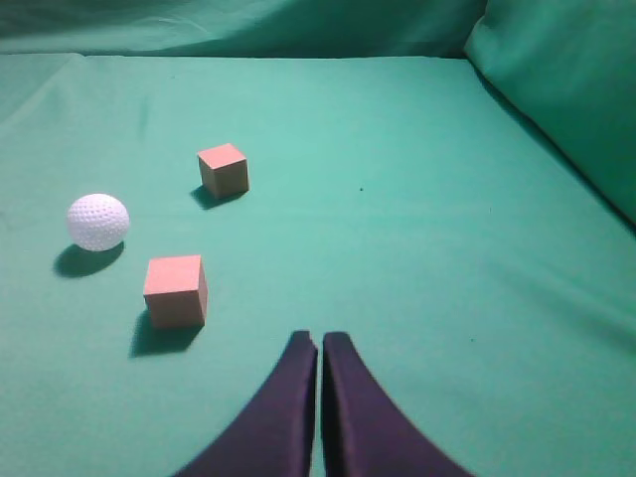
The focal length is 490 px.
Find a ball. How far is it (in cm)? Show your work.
Location: (97, 222)
Edges: (98, 193), (98, 250)
Size in the image = 250 - 193 = 57 px
Actual size: about 4.0 cm
Depth = focal length * actual size / size in the image = 490 * 4.0 / 57 = 34.4 cm
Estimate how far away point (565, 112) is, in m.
0.449
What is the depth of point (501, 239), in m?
0.362
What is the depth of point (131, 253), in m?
0.352
